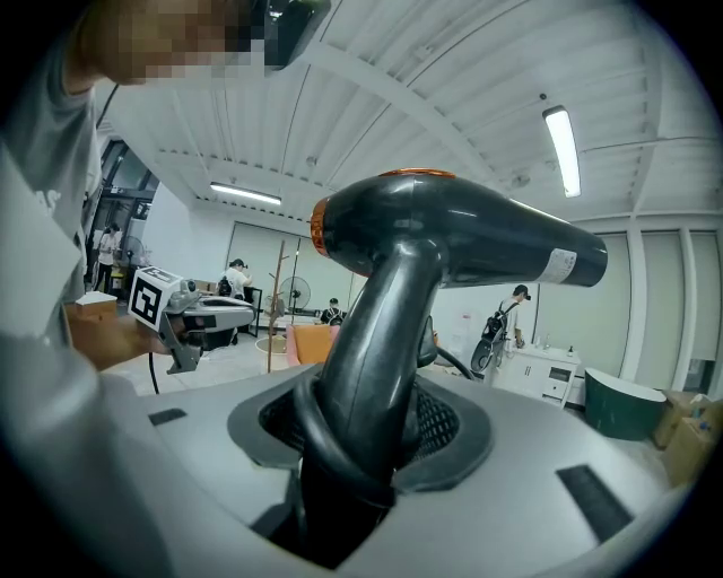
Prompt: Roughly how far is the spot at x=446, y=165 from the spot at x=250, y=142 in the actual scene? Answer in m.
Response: Approx. 2.52 metres.

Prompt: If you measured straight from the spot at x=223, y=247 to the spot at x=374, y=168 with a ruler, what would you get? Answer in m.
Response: Approx. 4.31 metres.

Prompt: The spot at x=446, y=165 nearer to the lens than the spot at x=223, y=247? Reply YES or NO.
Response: YES.

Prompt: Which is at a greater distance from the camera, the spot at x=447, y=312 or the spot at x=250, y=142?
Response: The spot at x=447, y=312.

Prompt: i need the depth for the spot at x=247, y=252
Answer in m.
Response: Approx. 4.13 metres.

